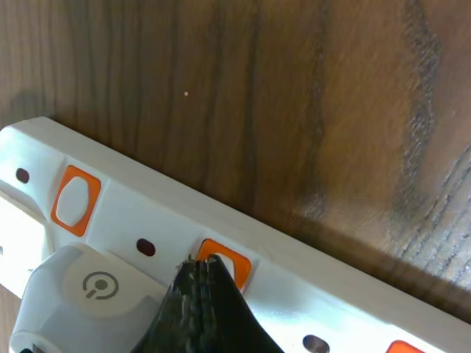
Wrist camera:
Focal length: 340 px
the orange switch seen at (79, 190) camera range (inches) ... 5
